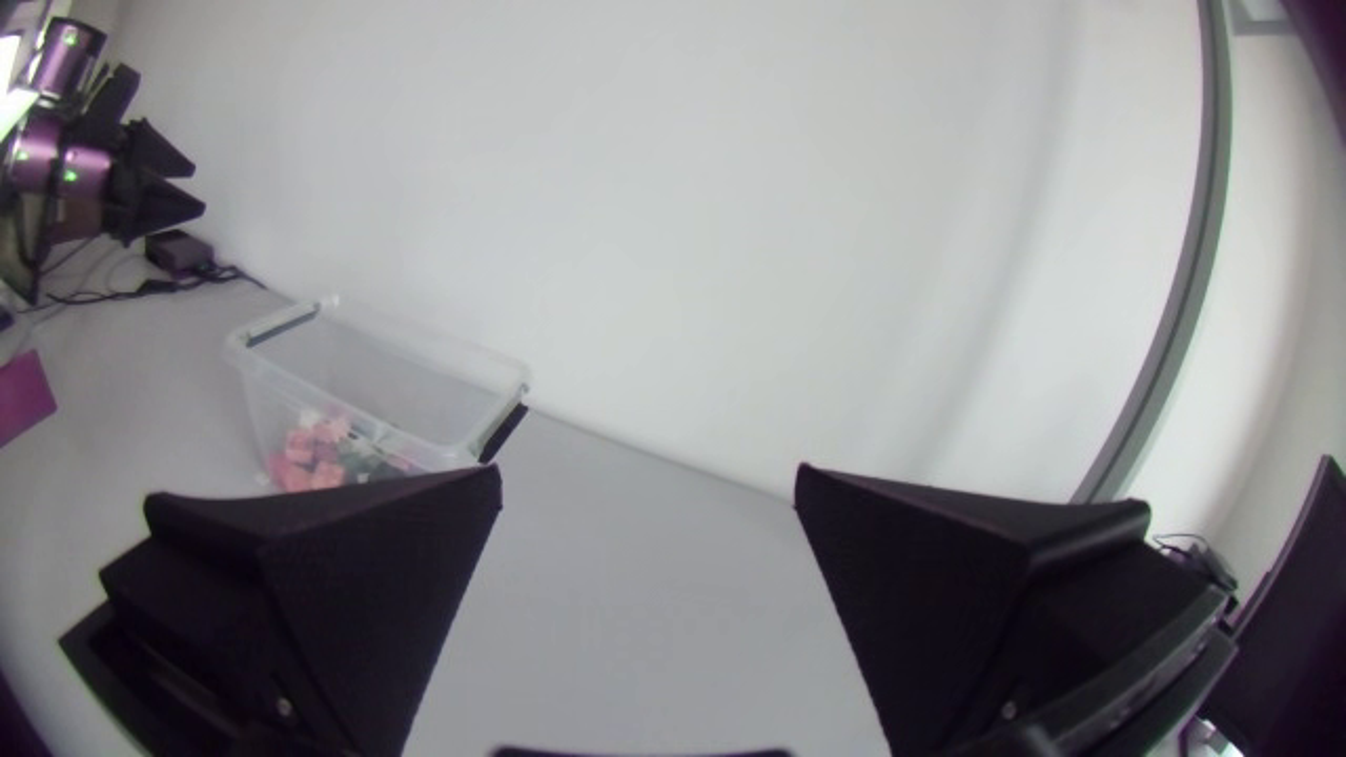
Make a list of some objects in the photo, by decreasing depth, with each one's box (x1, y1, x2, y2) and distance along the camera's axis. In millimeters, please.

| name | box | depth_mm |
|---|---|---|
| pink toy | [280, 465, 313, 492] | 381 |
| pink toy | [311, 463, 345, 490] | 368 |
| pink toy | [284, 429, 313, 465] | 352 |
| clear plastic storage box | [225, 299, 528, 492] | 311 |

